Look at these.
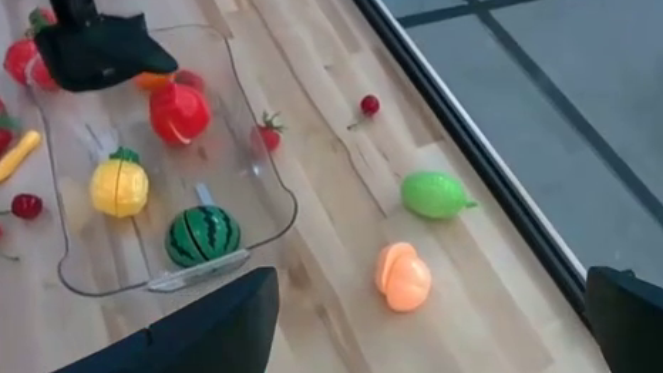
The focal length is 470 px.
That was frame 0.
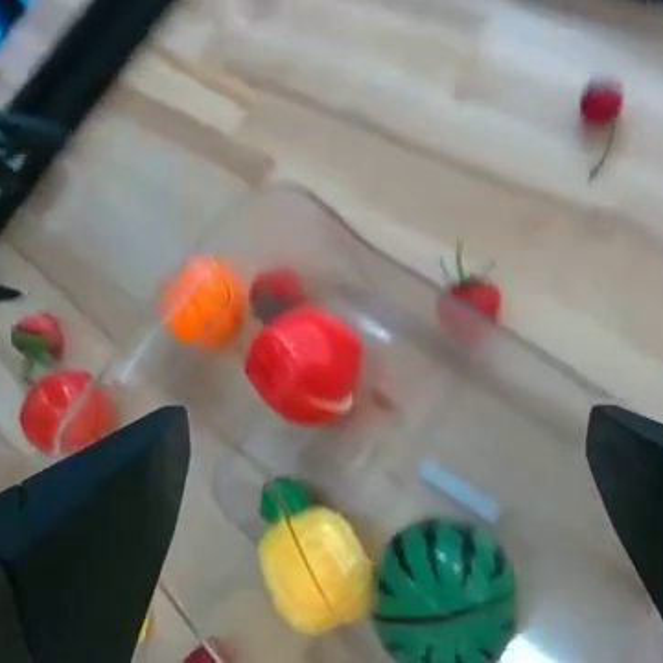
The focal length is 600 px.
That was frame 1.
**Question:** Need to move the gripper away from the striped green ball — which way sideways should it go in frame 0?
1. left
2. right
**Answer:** 2

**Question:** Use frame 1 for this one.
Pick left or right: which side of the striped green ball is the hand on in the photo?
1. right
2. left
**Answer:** 2

